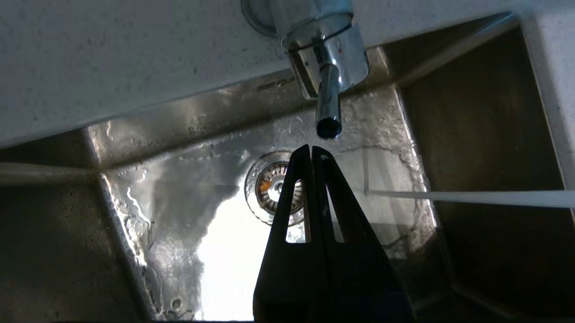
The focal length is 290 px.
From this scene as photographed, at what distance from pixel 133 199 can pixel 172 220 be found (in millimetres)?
58

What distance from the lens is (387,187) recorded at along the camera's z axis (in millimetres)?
468

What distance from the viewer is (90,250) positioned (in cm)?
32.1

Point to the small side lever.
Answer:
(328, 108)

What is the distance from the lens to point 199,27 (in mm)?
202

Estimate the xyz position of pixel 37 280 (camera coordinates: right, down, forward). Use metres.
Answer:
(-0.204, 0.094, 0.237)

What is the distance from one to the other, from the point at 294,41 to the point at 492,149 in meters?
0.322

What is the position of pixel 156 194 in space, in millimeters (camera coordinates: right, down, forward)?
(-177, 39, 395)

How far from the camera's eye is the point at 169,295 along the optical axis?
39.7 cm

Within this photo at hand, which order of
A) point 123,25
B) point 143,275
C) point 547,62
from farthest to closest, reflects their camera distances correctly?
point 143,275
point 547,62
point 123,25

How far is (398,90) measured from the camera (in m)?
0.465

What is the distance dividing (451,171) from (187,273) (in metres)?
0.403

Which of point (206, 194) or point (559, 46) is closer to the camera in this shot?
point (559, 46)

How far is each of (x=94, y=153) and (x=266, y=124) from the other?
8.60 inches

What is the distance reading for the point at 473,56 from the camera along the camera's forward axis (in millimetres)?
334

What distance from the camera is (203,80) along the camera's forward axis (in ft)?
0.674

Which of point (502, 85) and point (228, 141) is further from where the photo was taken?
point (228, 141)

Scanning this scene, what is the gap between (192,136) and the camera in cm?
37.1
